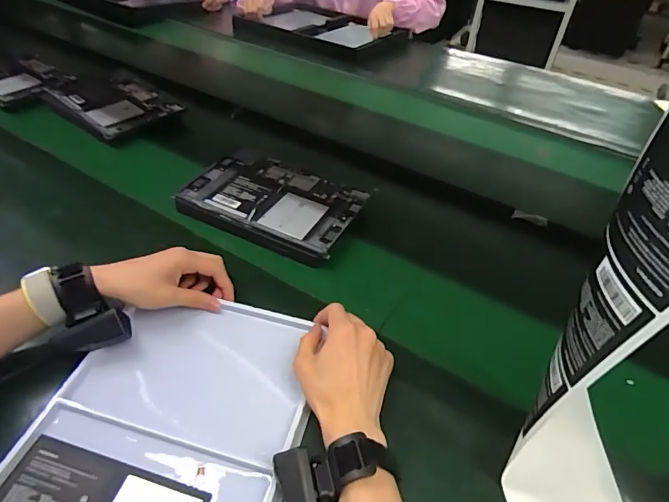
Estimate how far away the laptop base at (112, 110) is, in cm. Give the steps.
Edge pixels: (40, 94), (184, 109)
True size ≈ 28.9 cm
Apparent size = √((184 − 40)² + (109 − 94)²) = 145 px
Focal length ≈ 440 px
Depth = focal length × true size ÷ apparent size = 440 × 28.9 ÷ 145 = 87.7 cm
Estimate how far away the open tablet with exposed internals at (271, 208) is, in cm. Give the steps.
Edge pixels: (194, 178), (341, 234)
True size ≈ 23.5 cm
Apparent size = √((341 − 194)² + (234 − 178)²) = 157 px
Depth = focal length × true size ÷ apparent size = 440 × 23.5 ÷ 157 = 65.9 cm
